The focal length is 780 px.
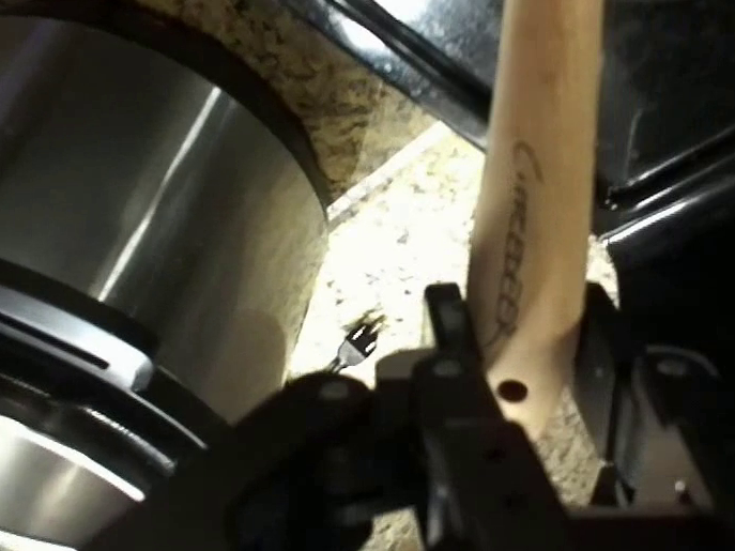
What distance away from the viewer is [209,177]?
34.5 centimetres

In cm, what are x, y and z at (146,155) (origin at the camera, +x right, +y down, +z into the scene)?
(-9.3, -5.0, 33.1)

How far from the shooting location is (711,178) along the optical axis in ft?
1.005

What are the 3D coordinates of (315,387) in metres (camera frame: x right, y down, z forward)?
(-0.008, 0.017, 0.122)

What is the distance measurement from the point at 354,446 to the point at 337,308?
44.8cm

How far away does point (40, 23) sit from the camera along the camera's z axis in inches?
13.81

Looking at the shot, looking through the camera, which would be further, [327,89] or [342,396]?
[327,89]

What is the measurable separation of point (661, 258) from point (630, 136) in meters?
0.055

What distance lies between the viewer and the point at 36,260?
0.955 feet

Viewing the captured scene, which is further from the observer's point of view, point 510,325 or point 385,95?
point 385,95

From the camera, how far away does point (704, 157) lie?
1.010ft

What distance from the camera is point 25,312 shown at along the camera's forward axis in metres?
0.255

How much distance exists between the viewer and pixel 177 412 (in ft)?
0.984

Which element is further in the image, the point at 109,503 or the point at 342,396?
the point at 109,503

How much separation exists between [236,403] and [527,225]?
20.8cm

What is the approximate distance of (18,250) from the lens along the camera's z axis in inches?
11.42

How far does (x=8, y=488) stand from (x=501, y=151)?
0.371 m
